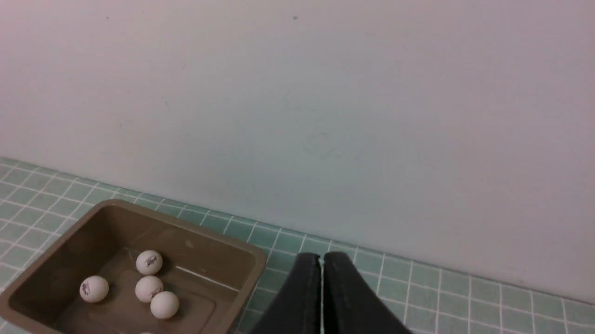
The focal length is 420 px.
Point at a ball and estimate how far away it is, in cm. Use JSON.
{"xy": [164, 303], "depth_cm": 61.1}
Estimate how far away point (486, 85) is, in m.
0.438
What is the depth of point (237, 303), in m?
0.550
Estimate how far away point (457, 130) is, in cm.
49.1
